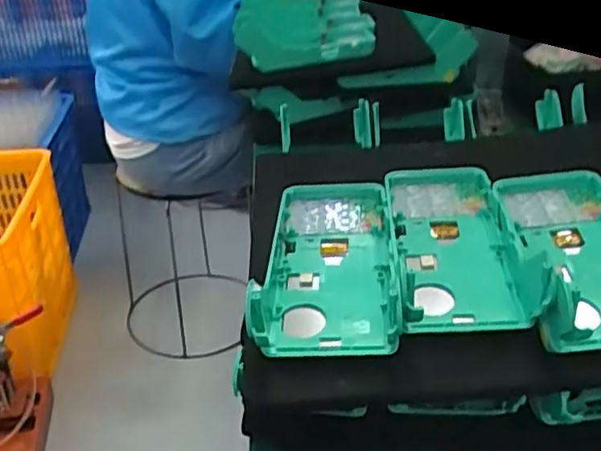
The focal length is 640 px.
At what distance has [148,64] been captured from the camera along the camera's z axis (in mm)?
1272

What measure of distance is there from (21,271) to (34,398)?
278 mm

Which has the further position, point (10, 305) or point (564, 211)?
point (10, 305)

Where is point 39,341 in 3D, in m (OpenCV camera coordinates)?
(-0.620, 0.276, 1.537)

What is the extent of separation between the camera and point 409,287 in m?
0.326

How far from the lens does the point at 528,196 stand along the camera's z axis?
450 millimetres

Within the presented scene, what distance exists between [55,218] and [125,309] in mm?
306

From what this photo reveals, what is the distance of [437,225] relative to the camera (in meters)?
0.441

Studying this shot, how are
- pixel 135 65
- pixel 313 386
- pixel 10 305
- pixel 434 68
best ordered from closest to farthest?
pixel 313 386 → pixel 434 68 → pixel 135 65 → pixel 10 305

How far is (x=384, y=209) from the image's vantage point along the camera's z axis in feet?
1.460

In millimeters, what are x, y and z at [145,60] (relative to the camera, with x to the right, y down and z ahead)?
(-300, -318, 1246)

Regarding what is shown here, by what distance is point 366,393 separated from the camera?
33.9 cm

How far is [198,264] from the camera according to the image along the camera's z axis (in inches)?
78.87

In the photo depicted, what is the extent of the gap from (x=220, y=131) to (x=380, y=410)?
105.6 centimetres

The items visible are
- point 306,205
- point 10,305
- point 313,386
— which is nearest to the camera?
point 313,386

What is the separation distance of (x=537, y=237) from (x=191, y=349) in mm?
1555

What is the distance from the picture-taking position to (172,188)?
1408 millimetres

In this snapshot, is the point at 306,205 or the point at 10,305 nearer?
the point at 306,205

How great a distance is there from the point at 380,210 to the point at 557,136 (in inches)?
7.73

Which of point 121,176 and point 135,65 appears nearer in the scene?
point 135,65

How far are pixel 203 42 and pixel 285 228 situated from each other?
0.818 meters

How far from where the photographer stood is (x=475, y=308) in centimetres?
37.0

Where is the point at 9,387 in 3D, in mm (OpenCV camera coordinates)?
(-597, 333, 1330)
